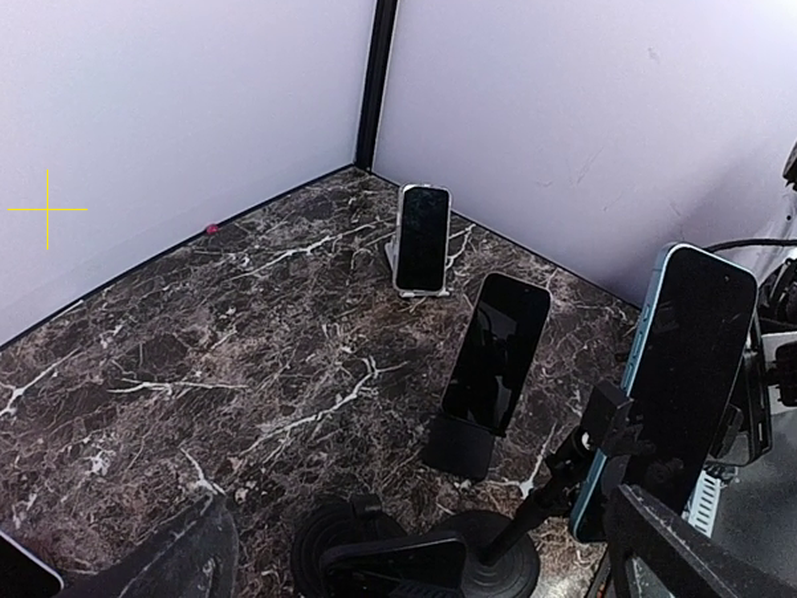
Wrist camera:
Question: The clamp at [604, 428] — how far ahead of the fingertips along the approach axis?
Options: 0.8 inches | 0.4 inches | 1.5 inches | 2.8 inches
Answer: 2.8 inches

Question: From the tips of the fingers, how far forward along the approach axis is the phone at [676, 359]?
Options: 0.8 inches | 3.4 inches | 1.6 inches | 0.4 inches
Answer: 3.4 inches

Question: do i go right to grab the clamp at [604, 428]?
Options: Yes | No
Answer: Yes

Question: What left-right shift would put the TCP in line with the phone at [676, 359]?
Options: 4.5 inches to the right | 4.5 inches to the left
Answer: 4.5 inches to the right

